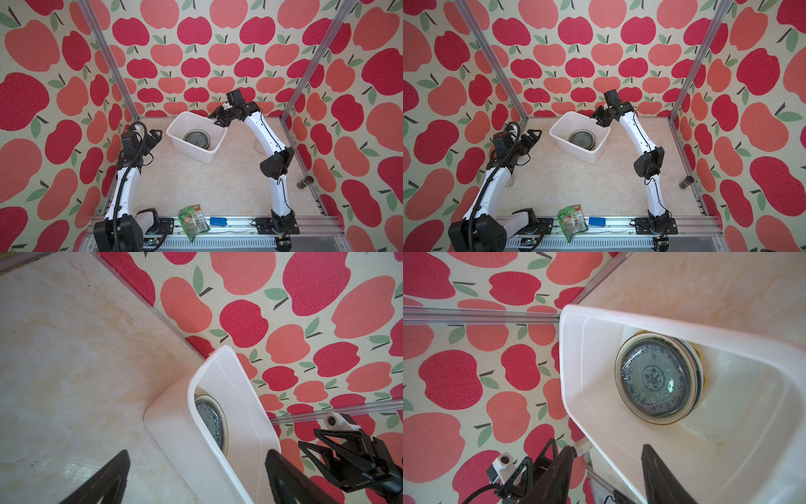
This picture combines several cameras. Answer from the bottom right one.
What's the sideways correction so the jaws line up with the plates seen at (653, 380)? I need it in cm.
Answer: 9.8 centimeters to the right
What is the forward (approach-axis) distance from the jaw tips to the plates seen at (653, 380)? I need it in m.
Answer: 0.192 meters
